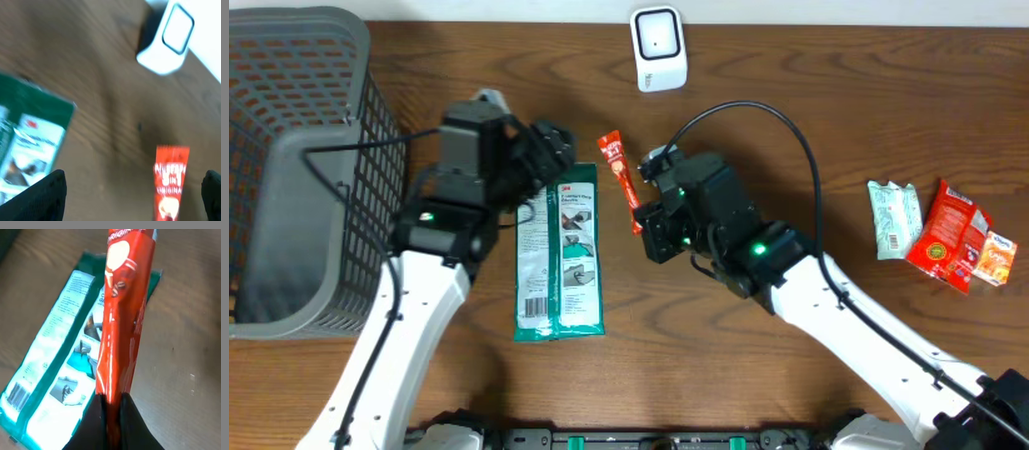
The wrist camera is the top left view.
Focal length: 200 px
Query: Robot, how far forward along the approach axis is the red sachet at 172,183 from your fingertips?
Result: 5.6 centimeters or so.
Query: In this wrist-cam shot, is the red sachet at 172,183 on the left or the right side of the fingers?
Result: That's right.
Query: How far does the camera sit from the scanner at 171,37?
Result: It's roughly 38.5 centimeters from the lens.
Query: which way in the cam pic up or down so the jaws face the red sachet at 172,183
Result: The answer is down.
